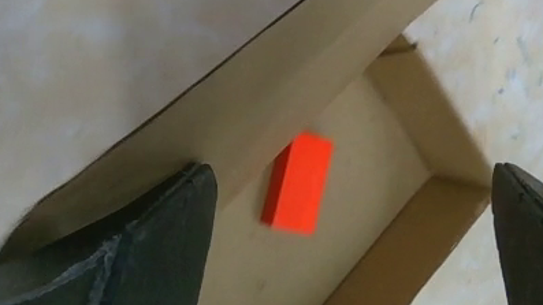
**Check this for me: is the small red block at (304, 160) narrower than 4.2 centimeters? Reply YES or NO.**
YES

**What should the robot do to move the small red block at (304, 160) to where the box at (307, 297) is? Give the distances along the camera's left/right, up/down and forward/back.**
right: 0.0 centimeters, down: 7.4 centimeters, forward: 1.3 centimeters

